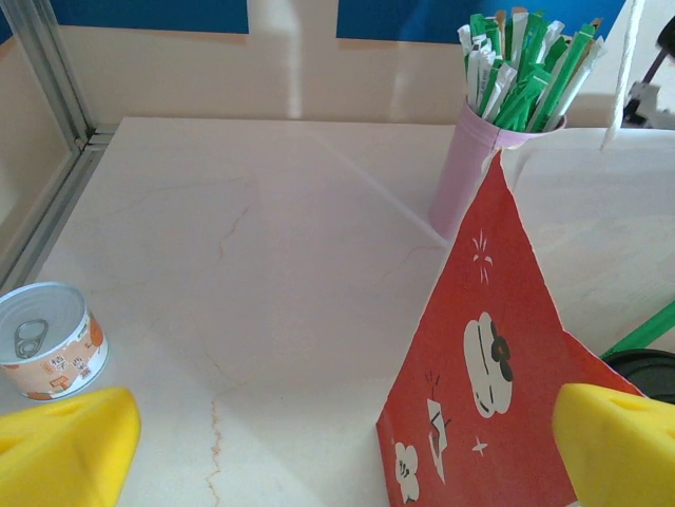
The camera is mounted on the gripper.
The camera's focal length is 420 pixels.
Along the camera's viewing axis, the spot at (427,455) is 0.22 m out.
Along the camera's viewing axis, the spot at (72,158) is 0.60 m out.
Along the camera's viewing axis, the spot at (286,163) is 0.59 m out.
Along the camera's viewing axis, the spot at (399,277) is 0.46 m out.
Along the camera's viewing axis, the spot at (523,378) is 0.13 m out.
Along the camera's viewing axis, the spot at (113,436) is 0.09 m out.
